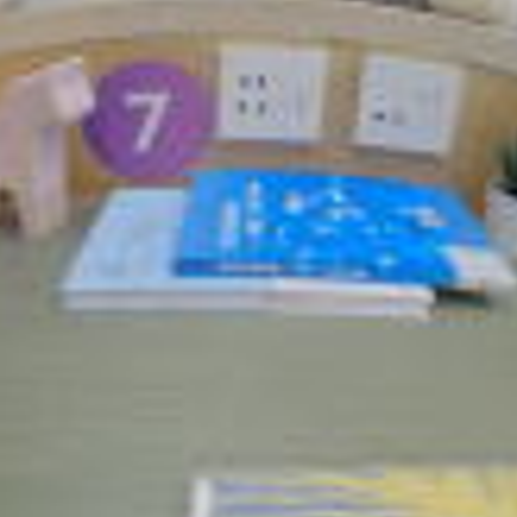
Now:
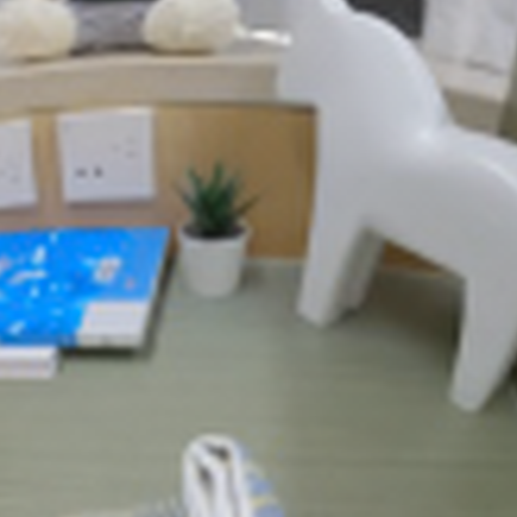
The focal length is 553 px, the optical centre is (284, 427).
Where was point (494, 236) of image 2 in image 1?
out of view
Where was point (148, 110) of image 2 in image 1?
[457, 68]
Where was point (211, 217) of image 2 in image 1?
[514, 183]
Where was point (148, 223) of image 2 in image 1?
[433, 181]
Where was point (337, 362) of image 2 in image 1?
out of view
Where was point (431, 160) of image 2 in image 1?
out of view
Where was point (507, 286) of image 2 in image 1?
out of view
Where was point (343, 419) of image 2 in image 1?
out of view
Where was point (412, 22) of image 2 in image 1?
out of view
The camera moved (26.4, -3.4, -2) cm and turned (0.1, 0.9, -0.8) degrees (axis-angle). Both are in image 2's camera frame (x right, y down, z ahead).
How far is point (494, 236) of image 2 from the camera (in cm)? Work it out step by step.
Match in image 1: out of view, so can't triangulate
Depth by eye ≈ 31.3 cm
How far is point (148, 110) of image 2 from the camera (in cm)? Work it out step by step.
Match in image 1: (457, 68)
Lens distortion: too large to triangulate
Depth by eye ≈ 40.8 cm
